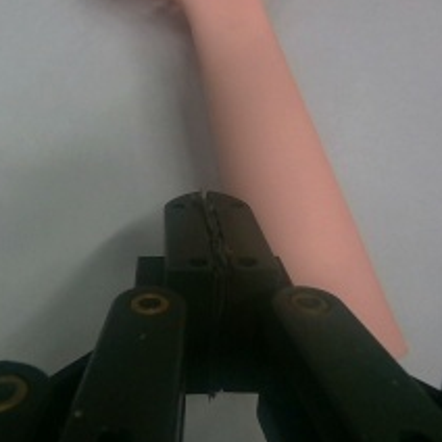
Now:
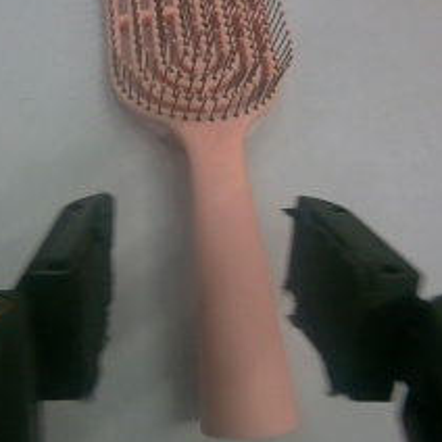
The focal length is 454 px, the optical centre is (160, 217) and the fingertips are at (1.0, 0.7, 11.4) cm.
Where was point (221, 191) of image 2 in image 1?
[237, 37]
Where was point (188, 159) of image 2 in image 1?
[187, 15]
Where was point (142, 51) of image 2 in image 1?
out of view
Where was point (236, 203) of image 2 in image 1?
[259, 47]
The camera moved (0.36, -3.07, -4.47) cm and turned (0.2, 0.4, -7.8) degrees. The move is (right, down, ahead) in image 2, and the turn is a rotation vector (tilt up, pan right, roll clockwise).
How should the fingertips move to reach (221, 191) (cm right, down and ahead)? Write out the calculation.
Match in image 1: (237, 37)
Lens distortion: small
Without the rotation = (237, 37) rotated by (-0.2, -0.4, 7.8) degrees = (257, 51)
Disparity in y = 51 − 191 = -140 px
Pixels from centre = 51 − 217 = -166 px
Depth = (focal length × move down − pixels from centre × move ahead) ÷ disparity = (454 × (-3.07) − (-166) × (-4.47)) ÷ (-140) = (-1393.78 − 742.02) ÷ (-140) = -2135.8 ÷ (-140) = 15.3 cm
Right of the camera = (x − centre x) × depth ÷ focal length = (221 − 160) × 15.3 ÷ 454 = 2.1 cm
Down from the camera = (y − centre y) × depth ÷ focal length = (191 − 217) × 15.3 ÷ 454 = -0.9 cm
Offset = (right, down, depth) − fingertips = (2.1, -0.9, 15.3) − (1.0, 0.7, 11.4) = (1.1, -1.6, 3.9) cm
Between the fingers? no
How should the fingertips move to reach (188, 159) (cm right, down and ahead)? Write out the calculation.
Match in image 1: (187, 15)
Lens distortion: small
Without the rotation = (187, 15) rotated by (-0.2, -0.4, 7.8) degrees = (211, 22)
Disparity in y = 22 − 159 = -137 px
Pixels from centre = 22 − 217 = -195 px
Depth = (focal length × move down − pixels from centre × move ahead) ÷ disparity = (454 × (-3.07) − (-195) × (-4.47)) ÷ (-137) = (-1393.78 − 871.65) ÷ (-137) = -2265.43 ÷ (-137) = 16.5 cm
Right of the camera = (x − centre x) × depth ÷ focal length = (188 − 160) × 16.5 ÷ 454 = 1.0 cm
Down from the camera = (y − centre y) × depth ÷ focal length = (159 − 217) × 16.5 ÷ 454 = -2.1 cm
Offset = (right, down, depth) − fingertips = (1.0, -2.1, 16.5) − (1.0, 0.7, 11.4) = (0.0, -2.8, 5.1) cm
Between the fingers? no
